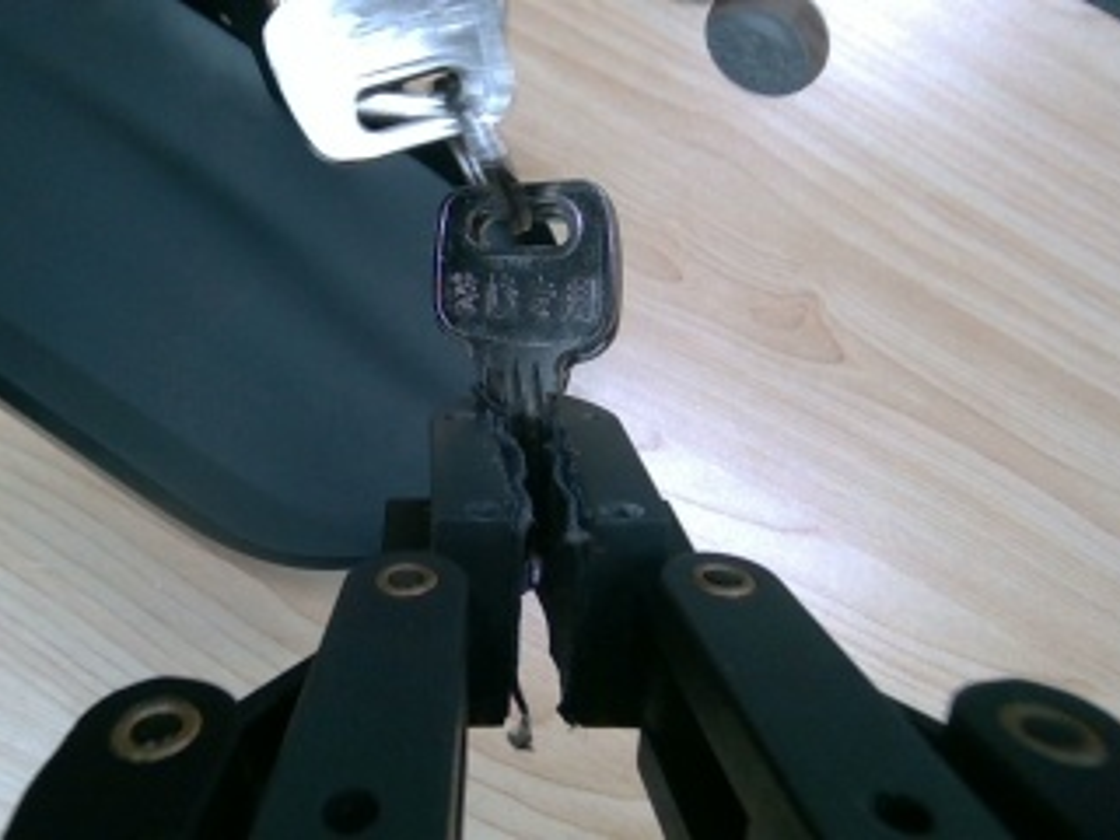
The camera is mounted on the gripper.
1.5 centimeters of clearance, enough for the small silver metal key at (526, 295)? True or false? False.
